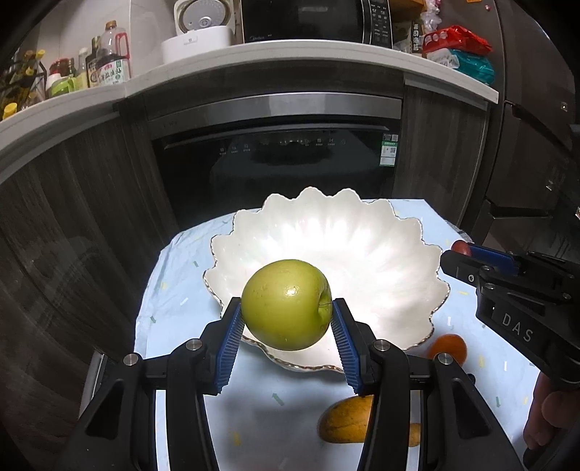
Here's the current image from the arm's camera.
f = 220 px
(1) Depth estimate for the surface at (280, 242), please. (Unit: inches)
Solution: It's 13.1 in away.
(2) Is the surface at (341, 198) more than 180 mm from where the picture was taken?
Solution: yes
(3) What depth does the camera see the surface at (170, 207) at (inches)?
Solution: Maybe 20.8 in.
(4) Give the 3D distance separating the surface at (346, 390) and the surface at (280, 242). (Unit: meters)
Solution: It comes to 0.224 m.
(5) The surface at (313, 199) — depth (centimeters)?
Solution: I'd estimate 35.0 cm.
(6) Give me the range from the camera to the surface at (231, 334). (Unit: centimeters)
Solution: Its depth is about 8.9 cm.
